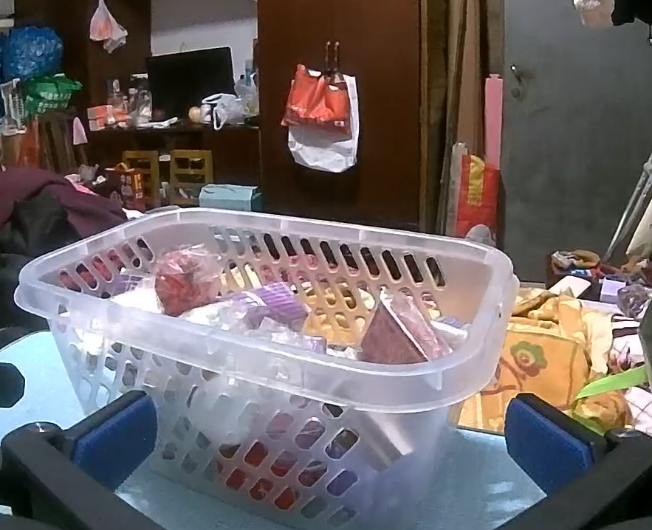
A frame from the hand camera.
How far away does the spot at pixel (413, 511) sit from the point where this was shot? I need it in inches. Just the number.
11
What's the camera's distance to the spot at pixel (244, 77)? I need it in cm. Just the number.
290
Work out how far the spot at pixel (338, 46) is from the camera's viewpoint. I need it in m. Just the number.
2.32
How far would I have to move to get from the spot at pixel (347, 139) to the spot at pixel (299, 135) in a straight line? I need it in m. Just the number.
0.24
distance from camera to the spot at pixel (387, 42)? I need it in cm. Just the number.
223
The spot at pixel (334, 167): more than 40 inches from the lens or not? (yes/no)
Yes.
